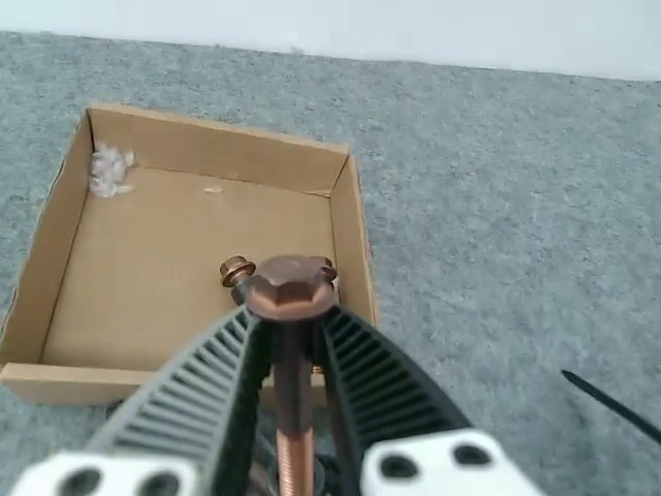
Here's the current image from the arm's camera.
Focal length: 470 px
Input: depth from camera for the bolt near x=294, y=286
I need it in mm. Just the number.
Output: 113
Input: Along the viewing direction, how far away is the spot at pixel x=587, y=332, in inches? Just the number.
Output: 12.4
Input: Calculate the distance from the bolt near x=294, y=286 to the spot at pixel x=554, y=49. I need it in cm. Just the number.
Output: 51.4
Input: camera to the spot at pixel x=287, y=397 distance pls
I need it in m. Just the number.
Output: 0.126
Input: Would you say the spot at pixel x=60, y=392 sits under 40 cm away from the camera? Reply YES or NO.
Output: YES
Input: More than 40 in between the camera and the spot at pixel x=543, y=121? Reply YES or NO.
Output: NO
